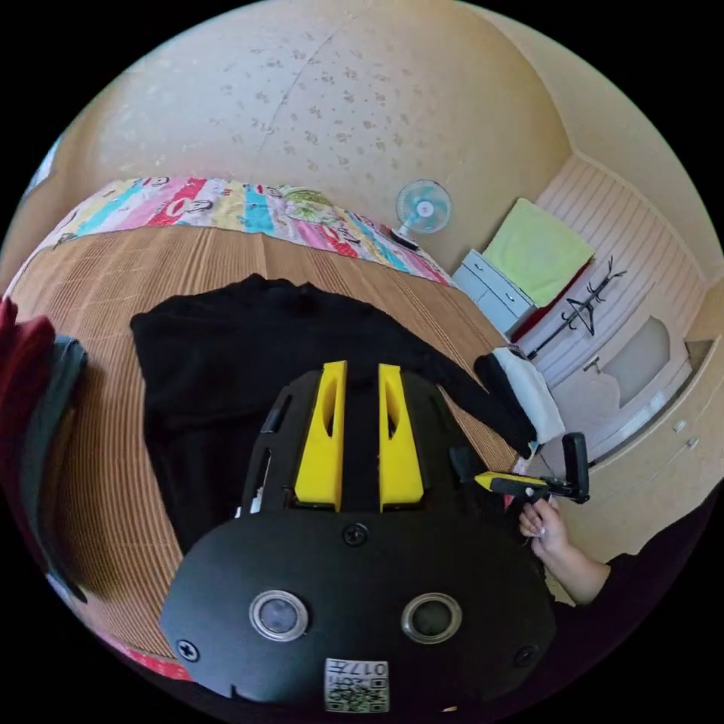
Taking depth into account, what's the distance between point (406, 191) and point (538, 314)?
Answer:
1.780 meters
Would you say point (234, 257) sits under 0.8 meters away from the camera? Yes or no?
Answer:
yes
Am I right that point (224, 416) is closer to the camera than point (397, 296), or not? Yes or no?
Answer:
yes
Could you estimate how far point (406, 191) is from the camera?
Answer:
1.056 meters
